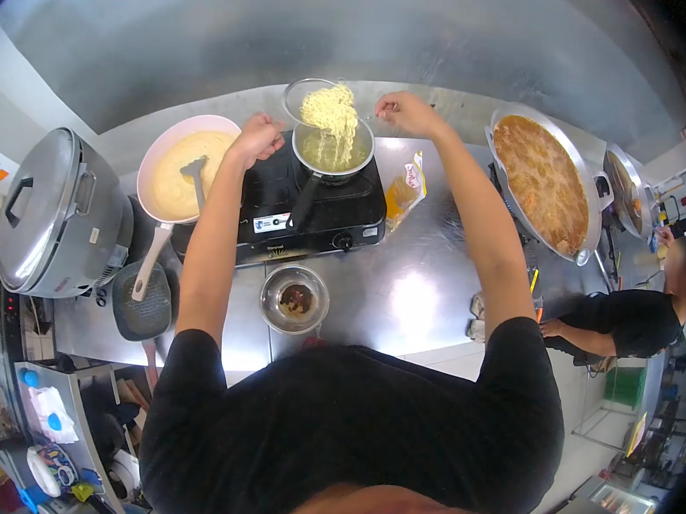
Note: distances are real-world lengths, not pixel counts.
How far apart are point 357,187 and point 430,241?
33.0 cm

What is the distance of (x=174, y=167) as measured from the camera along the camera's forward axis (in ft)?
1.93

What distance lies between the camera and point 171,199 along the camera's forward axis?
1.916 ft

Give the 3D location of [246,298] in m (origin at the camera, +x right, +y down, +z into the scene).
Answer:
(-0.273, 0.118, 0.730)

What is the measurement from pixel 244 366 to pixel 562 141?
1294mm

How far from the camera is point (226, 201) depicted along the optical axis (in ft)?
1.27

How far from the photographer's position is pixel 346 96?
515 millimetres

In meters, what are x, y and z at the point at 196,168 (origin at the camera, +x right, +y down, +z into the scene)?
(-0.373, -0.231, 0.593)

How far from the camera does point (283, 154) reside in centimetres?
69.0

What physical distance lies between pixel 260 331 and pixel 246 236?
27.1 centimetres

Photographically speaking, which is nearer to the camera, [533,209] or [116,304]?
[533,209]

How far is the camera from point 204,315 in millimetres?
336

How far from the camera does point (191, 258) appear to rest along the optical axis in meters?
0.36

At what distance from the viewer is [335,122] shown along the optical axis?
49.3 cm

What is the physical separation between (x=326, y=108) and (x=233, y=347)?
0.65 metres

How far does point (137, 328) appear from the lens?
0.65m

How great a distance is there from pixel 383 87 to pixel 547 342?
4.292 ft

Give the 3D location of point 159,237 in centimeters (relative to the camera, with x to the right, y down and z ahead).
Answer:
(-41.1, -4.6, 50.3)

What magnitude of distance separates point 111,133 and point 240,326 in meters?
1.08
